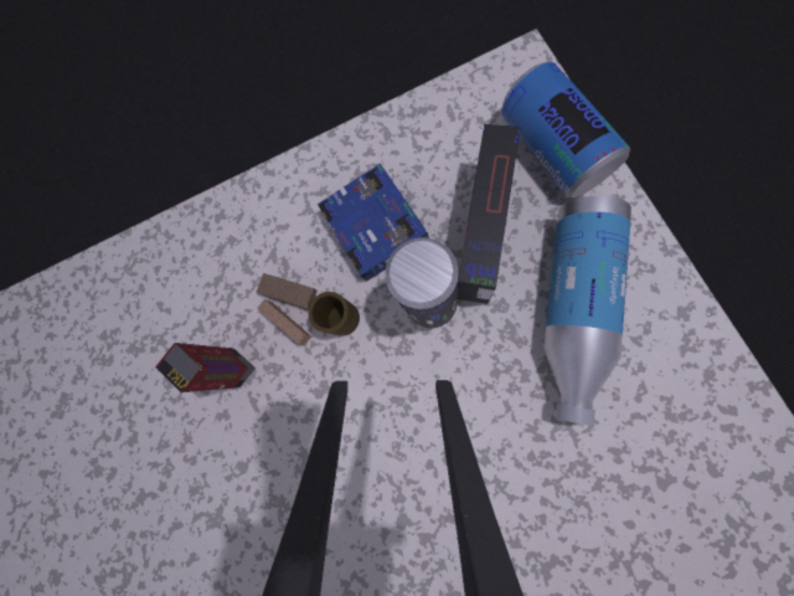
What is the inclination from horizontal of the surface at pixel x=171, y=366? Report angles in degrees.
Around 0 deg.
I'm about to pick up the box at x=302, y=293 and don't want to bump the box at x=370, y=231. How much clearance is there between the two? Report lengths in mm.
Around 52 mm.
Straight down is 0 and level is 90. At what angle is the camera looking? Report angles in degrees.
Around 14 deg.
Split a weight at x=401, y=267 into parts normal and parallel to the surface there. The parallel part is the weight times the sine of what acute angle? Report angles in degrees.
Around 0 deg.
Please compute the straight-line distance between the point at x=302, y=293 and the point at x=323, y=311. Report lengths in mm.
Around 37 mm.
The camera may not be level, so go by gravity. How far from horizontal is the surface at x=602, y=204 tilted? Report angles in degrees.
Around 5 deg.
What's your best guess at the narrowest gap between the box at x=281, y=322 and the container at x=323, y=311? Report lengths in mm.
Around 20 mm.
